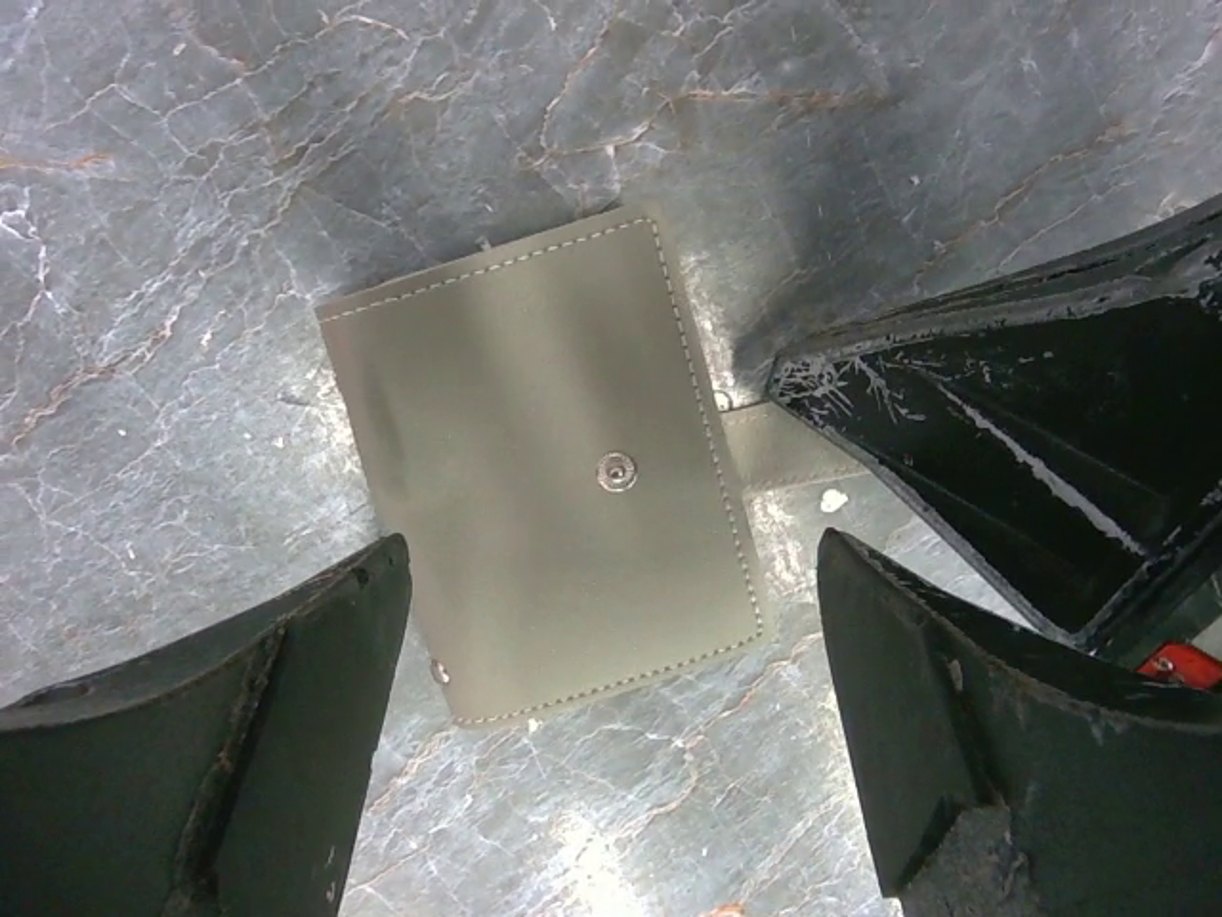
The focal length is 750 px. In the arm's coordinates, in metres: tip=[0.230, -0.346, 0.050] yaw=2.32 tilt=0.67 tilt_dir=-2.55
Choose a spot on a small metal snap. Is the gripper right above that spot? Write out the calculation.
Small metal snap: pixel (617, 469)
Going straight down, the gripper lands at: (599, 523)
Error right in the image ≈ 0.004 m
Error up in the image ≈ 0.014 m
Image right, in the arm's axes = (cos(yaw), sin(yaw)) = (cos(2.32), sin(2.32)) = (-0.681, 0.732)
Image up, in the arm's axes = (-sin(yaw), cos(yaw)) = (-0.732, -0.681)
Move = error right × image right + error up × image up = 0.004 × (-0.681, 0.732) + 0.014 × (-0.732, -0.681) = (-0.013, -0.007) m
Goal = tip + move = (0.230, -0.346) + (-0.013, -0.007) = (0.217, -0.353) m
Distance to move = √((-0.013)² + (-0.007)²) = 0.015 m
Lined up (within 0.02 m)? 0.015 < 0.02, so yes
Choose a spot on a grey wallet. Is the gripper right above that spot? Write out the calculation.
Grey wallet: pixel (524, 381)
Going straight down, the gripper lands at: (599, 523)
Error right in the image ≈ -0.017 m
Error up in the image ≈ 0.033 m
Image right, in the arm's axes = (cos(yaw), sin(yaw)) = (cos(2.32), sin(2.32)) = (-0.681, 0.732)
Image up, in the arm's axes = (-sin(yaw), cos(yaw)) = (-0.732, -0.681)
Move = error right × image right + error up × image up = -0.017 × (-0.681, 0.732) + 0.033 × (-0.732, -0.681) = (-0.013, -0.035) m
Goal = tip + move = (0.230, -0.346) + (-0.013, -0.035) = (0.217, -0.381) m
Distance to move = √((-0.013)² + (-0.035)²) = 0.037 m
Lined up (within 0.02 m)? 0.037 ≥ 0.02, so no
